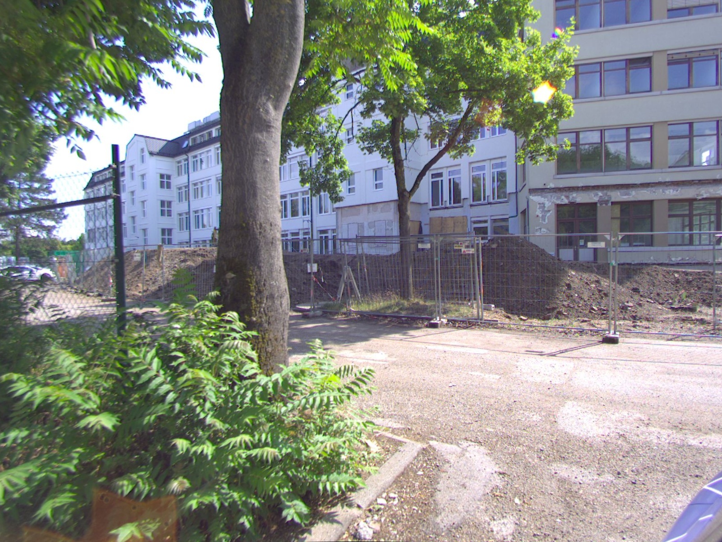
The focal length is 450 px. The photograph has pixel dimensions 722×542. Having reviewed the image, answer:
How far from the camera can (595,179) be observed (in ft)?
84.4

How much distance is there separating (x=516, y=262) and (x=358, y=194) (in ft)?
84.8

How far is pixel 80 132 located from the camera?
10.4ft

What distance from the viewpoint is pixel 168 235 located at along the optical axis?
69.1 metres

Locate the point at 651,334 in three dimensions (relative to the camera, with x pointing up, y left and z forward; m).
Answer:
(-1.19, -5.73, 8.87)

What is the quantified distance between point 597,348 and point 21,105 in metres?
8.18

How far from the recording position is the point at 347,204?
39.2m

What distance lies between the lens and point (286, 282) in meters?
14.8

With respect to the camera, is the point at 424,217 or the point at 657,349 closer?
the point at 657,349

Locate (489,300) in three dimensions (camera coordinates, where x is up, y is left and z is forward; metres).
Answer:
(-0.78, -3.52, 12.34)

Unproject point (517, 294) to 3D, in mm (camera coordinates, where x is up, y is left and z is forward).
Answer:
(-612, -4313, 12362)

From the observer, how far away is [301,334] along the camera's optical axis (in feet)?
29.3

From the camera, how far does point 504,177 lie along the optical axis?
4065 cm

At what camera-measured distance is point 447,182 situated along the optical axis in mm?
36496

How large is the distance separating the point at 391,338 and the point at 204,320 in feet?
15.7

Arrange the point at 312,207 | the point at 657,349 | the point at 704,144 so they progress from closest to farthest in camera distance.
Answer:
the point at 657,349 < the point at 704,144 < the point at 312,207

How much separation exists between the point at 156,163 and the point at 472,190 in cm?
5028

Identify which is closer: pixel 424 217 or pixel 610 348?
pixel 610 348

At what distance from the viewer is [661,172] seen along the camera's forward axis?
2497 cm

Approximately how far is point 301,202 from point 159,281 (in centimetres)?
4674

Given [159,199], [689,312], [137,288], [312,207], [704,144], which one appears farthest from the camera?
[159,199]

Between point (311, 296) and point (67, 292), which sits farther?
point (67, 292)

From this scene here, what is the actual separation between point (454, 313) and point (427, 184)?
28278 mm
